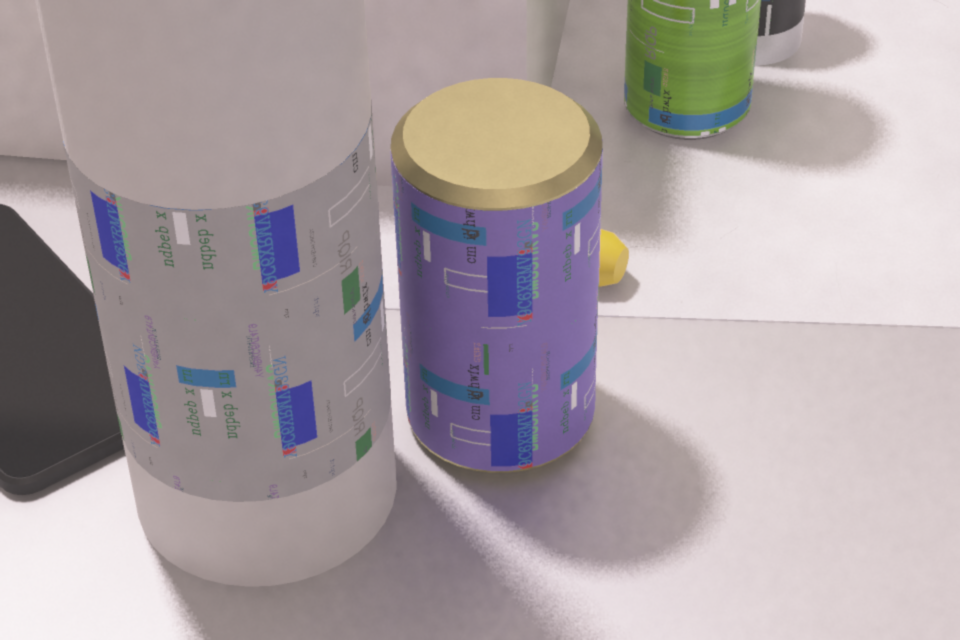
Question: What's the distance from my viewpoint to the surface at (770, 138)?
Answer: Somewhere near 0.800 m.

Question: Next, the distance between the can at (498, 271) and the surface at (609, 174).
Answer: It's about 0.197 m.

Question: Please estimate how far the surface at (445, 256) lies from the surface at (222, 257).
Answer: Roughly 0.088 m.

Question: camera to the can at (498, 271) distance pls
Answer: The can at (498, 271) sits about 0.598 m away.

Question: Depth reading at the surface at (351, 562)?
Answer: Maybe 0.634 m.

Question: What's the as-the-crow-flies distance from the surface at (351, 562) to the surface at (168, 309)?
Answer: I'd say 0.126 m.

Question: Distance of the surface at (609, 174) from the lens?
Answer: The depth is 0.784 m.

Question: Please compare the surface at (612, 175) and the surface at (445, 256) and say which is nearer to the camera.
Answer: That's the surface at (445, 256).

